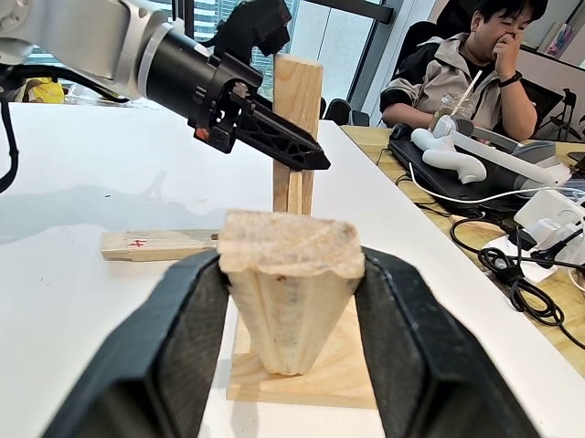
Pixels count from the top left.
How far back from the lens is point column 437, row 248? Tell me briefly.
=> Point column 437, row 248 sits about 451 mm away.
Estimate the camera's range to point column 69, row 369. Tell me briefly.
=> I'd estimate 229 mm.
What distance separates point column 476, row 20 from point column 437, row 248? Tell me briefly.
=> About 1012 mm, straight-line.
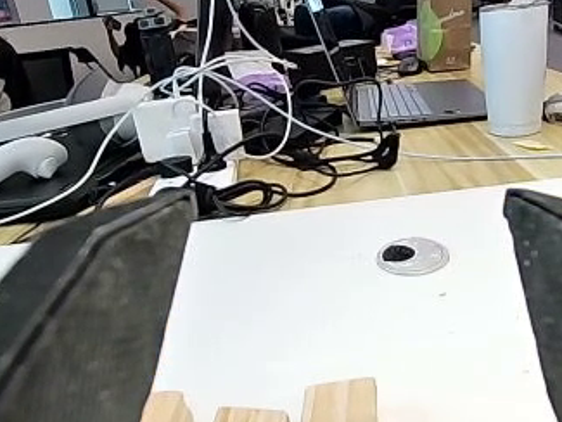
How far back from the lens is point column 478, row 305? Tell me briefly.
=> Point column 478, row 305 sits about 336 mm away.
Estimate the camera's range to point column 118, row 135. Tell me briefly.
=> I'd estimate 782 mm.
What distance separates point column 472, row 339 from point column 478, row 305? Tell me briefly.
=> About 36 mm, straight-line.
